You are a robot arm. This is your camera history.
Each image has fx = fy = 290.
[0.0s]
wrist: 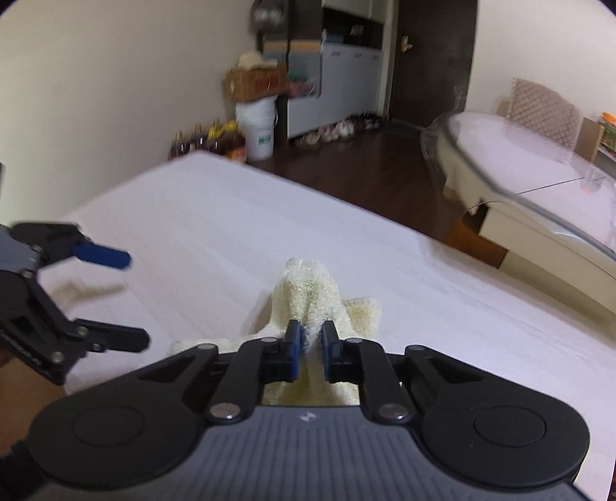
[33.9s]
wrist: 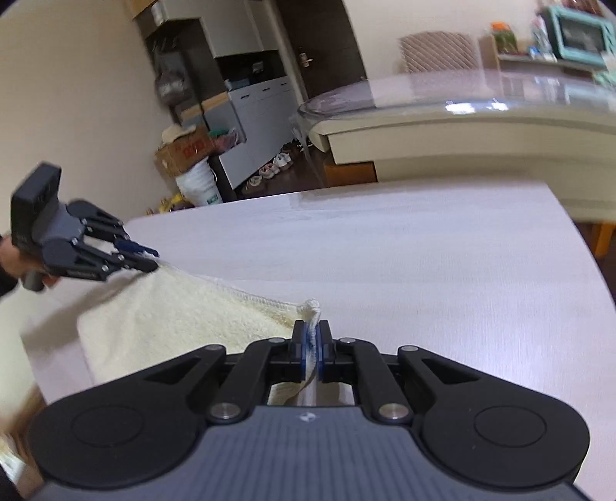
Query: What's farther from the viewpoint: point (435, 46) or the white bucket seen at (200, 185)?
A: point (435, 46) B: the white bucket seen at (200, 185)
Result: B
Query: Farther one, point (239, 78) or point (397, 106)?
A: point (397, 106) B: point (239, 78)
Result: B
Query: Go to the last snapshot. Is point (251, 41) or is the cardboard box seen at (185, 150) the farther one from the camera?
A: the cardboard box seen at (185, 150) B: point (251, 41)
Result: B
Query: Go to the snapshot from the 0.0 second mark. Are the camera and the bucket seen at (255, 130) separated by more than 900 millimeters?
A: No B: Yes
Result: B
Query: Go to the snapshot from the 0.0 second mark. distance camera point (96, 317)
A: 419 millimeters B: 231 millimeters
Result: B
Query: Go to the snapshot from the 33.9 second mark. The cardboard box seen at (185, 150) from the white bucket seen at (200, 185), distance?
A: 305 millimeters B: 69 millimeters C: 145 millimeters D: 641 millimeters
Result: A
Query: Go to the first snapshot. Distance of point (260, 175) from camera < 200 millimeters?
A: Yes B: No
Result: B
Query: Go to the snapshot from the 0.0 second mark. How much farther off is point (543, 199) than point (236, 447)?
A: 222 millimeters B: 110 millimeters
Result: A
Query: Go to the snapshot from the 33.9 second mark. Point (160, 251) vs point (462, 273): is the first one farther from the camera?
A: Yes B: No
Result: A
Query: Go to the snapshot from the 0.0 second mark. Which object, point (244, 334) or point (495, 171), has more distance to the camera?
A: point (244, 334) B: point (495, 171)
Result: B
